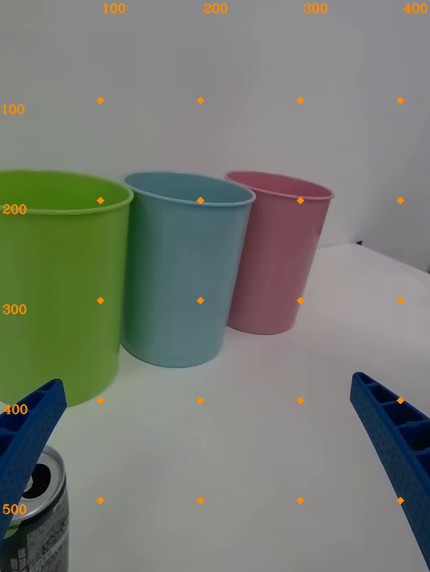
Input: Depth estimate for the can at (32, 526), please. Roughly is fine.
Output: ~0.21 m
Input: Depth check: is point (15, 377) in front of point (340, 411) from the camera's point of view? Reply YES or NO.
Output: YES
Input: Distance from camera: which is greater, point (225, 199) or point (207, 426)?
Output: Point (225, 199)
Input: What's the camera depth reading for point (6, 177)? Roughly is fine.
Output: ~0.40 m
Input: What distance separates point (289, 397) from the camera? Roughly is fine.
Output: ~0.47 m
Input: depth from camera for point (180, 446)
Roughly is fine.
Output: ~0.38 m
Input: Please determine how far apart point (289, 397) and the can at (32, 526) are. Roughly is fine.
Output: ~0.32 m
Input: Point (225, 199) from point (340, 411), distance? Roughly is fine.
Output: ~0.31 m
